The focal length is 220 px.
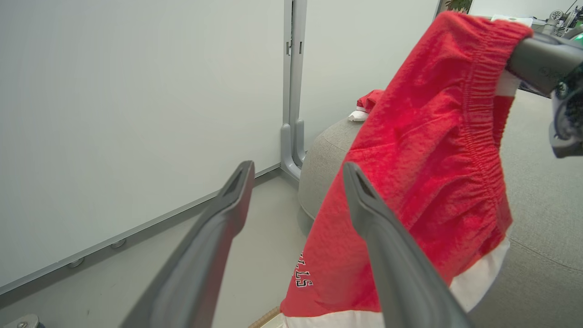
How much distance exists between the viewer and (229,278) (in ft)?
1.965

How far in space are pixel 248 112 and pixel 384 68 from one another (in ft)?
2.487

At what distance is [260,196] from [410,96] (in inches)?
29.00

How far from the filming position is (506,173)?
39.3 cm

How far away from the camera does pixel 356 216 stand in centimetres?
9.5

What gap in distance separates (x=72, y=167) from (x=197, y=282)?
62.4 cm

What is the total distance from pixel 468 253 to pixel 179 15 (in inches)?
25.14

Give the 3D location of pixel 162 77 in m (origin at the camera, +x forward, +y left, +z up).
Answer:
(0.506, 0.305, 0.223)

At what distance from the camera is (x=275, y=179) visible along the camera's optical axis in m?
0.956

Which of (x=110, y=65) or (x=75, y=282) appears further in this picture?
(x=75, y=282)

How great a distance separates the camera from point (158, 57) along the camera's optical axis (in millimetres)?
482

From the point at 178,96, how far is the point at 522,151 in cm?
80.5

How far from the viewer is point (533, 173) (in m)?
0.394

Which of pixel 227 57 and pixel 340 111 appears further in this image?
pixel 340 111

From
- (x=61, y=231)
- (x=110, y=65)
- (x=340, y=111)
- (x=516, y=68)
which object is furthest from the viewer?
(x=340, y=111)

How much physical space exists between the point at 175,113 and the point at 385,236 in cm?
61.6

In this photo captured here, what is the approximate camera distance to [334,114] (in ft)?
3.251

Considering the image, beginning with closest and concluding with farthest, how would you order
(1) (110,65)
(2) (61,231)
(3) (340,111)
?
(1) (110,65) → (2) (61,231) → (3) (340,111)

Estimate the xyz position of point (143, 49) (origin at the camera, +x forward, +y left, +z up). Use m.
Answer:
(0.457, 0.319, 0.263)

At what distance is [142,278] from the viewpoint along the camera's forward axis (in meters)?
0.577

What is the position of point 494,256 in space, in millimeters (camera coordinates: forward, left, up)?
(173, -166, -69)

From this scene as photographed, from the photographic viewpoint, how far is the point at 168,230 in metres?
0.709
